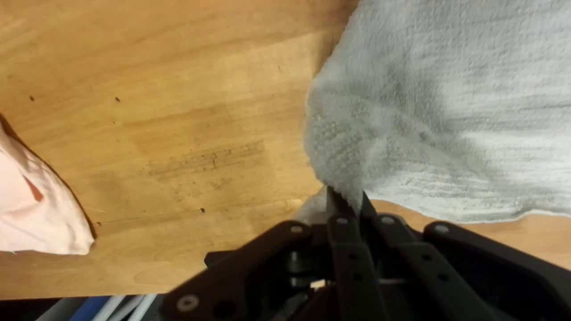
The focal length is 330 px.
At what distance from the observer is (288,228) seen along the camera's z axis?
12.0 cm

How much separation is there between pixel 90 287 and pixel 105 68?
1.254 ft

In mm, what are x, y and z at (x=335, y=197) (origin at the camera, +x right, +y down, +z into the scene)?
(23, 16, 153)

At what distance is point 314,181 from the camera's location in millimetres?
312

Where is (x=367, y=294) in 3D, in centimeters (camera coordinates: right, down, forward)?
(2.0, 3.2, 8.0)

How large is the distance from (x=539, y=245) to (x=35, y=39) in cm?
49.7

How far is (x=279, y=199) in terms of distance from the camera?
1.089ft

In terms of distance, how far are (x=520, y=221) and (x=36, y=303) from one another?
1041 mm

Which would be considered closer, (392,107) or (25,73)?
(392,107)

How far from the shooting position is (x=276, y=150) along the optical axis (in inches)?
11.79

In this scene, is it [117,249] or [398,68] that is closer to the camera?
[398,68]

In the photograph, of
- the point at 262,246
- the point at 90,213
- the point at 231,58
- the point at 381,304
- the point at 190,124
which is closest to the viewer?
the point at 381,304

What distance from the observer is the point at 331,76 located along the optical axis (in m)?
0.218

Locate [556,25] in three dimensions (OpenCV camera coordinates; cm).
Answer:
(16.5, -8.4, 19.9)

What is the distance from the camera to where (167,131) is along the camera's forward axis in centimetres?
31.2

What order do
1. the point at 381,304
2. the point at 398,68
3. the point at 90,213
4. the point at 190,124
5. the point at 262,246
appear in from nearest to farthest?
the point at 381,304 < the point at 262,246 < the point at 398,68 < the point at 190,124 < the point at 90,213

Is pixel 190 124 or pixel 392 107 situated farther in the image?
pixel 190 124

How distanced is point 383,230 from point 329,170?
50 mm

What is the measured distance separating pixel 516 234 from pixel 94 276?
0.544m

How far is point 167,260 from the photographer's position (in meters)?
0.425

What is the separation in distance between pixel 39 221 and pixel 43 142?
101 mm

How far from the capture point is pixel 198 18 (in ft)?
0.810

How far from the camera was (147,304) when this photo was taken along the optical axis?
3.428ft
